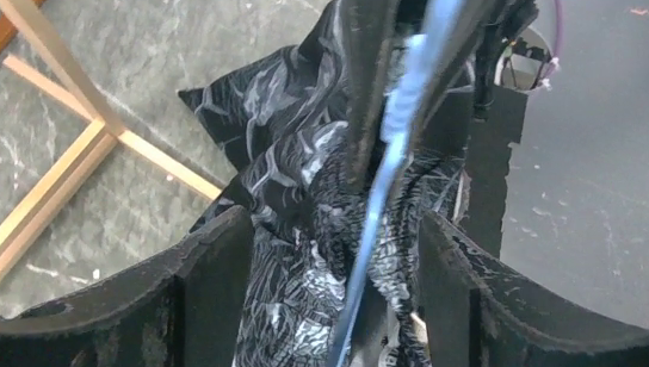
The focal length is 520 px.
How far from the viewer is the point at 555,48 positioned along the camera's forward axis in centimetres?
60.7

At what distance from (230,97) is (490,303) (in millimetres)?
479

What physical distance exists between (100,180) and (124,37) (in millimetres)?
167

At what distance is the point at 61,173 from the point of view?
47.5 centimetres

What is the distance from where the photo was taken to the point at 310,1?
0.606 meters

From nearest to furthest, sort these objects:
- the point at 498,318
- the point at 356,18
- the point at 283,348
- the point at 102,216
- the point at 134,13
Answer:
the point at 498,318
the point at 356,18
the point at 283,348
the point at 102,216
the point at 134,13

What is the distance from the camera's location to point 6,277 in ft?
1.608

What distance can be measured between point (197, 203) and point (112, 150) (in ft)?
0.338

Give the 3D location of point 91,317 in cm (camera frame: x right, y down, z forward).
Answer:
(-3.2, 1.9, 7.5)

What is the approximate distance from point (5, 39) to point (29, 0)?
0.891 feet

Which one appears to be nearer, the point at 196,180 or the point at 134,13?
the point at 196,180

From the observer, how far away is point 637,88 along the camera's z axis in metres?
0.598

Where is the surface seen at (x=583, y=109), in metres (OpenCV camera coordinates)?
(0.306, -0.088, 0.583)

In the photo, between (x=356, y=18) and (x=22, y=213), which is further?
(x=22, y=213)

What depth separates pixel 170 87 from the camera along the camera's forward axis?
55.9 centimetres

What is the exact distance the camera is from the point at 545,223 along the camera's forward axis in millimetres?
537

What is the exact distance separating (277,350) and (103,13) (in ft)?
1.541

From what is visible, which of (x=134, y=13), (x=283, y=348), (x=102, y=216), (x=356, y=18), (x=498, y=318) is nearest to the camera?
(x=498, y=318)

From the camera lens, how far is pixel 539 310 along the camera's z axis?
0.076 meters

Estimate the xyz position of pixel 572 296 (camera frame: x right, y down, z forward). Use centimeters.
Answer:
(25.3, 11.5, 51.5)

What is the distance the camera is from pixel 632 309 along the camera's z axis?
20.27 inches

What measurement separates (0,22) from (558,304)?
2.069ft

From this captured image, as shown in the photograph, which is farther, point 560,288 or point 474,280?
point 560,288
